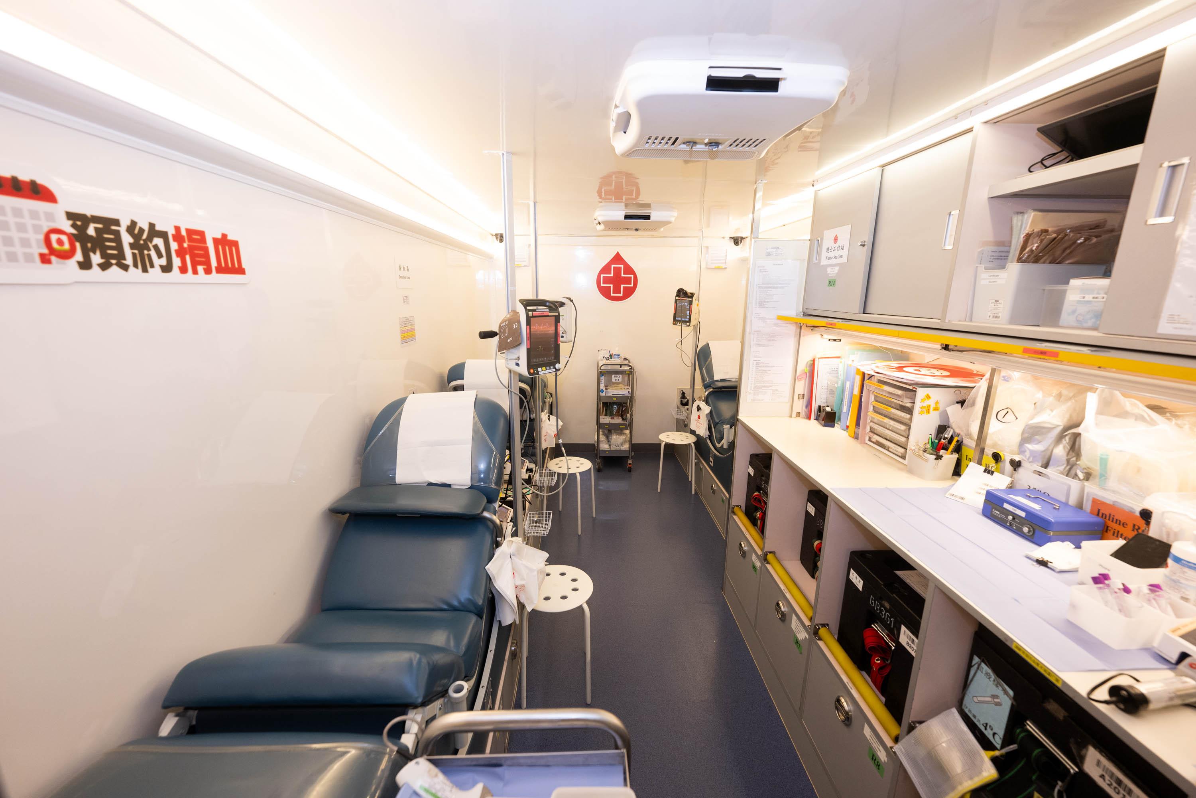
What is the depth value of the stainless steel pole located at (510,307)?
about 2.00 m
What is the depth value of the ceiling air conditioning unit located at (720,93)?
about 1.32 m
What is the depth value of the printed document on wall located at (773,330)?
about 2.15 m
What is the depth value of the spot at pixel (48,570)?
about 0.94 m
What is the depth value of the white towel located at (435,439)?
about 1.79 m
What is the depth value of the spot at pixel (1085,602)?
about 0.98 m
